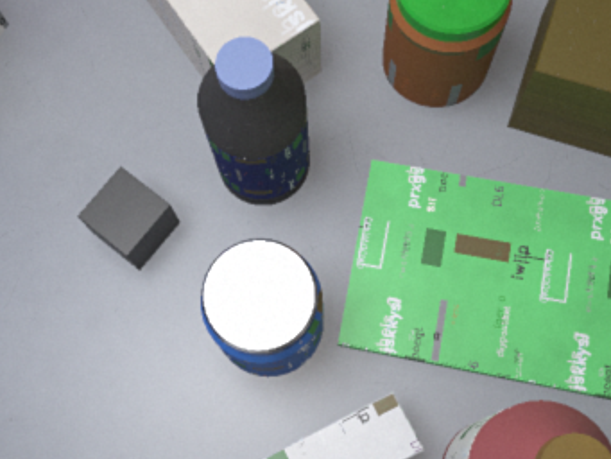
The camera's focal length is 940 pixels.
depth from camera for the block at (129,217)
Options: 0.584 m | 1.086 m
0.584 m
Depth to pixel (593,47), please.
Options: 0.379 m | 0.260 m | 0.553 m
0.553 m
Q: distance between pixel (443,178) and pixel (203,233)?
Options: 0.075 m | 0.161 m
0.161 m
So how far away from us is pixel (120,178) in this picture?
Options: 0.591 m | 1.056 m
0.591 m
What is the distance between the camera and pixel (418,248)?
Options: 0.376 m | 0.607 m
0.607 m
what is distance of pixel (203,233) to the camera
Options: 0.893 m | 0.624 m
0.624 m
